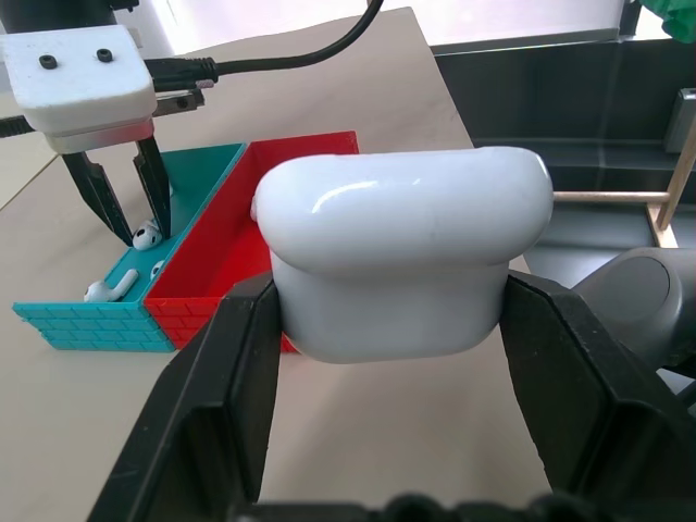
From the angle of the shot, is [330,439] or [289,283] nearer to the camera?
[289,283]

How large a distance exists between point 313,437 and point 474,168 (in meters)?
0.12

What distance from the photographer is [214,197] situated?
0.23 m

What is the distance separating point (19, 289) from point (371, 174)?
0.28m

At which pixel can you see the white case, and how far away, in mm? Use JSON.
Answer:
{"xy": [397, 250], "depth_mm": 72}

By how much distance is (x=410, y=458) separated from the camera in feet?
0.46

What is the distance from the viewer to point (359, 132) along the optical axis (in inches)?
13.34

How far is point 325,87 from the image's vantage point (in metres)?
0.43

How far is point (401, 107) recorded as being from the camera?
0.36m

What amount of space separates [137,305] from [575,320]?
0.544 ft

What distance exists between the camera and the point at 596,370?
0.06 meters

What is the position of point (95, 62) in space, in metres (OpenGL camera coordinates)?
(-0.098, 0.079, -0.164)

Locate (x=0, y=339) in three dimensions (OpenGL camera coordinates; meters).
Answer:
(-0.186, -0.040, -0.227)

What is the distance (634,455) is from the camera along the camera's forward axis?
0.06m

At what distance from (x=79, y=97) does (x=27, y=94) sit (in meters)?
0.02

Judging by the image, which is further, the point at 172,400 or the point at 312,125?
the point at 312,125

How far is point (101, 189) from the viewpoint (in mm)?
236

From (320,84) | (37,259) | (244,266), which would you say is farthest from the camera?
(320,84)
